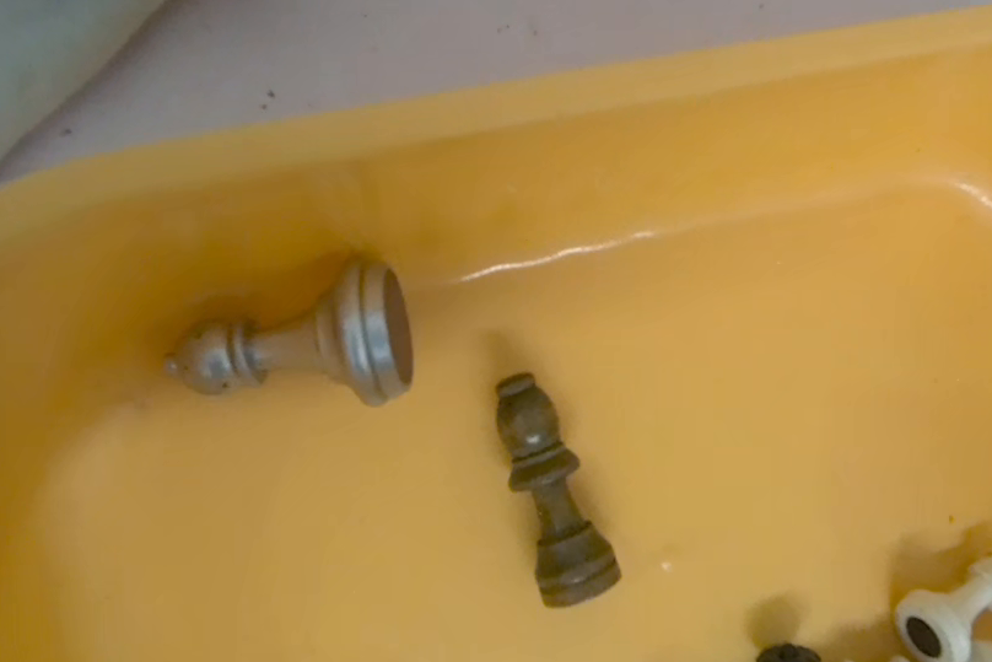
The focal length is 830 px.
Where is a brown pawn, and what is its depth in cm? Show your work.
Location: (573, 554)
Opposite edges: (511, 376), (586, 600)
Size in pixels = sqrt((586 - 511)^2 + (600 - 376)^2) = 236 px
Physical size: about 4.4 cm
Depth = focal length * physical size / size in pixels = 830 * 4.4 / 236 = 15.5 cm
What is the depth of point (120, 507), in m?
0.148
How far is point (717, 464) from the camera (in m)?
0.181
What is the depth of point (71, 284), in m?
0.110
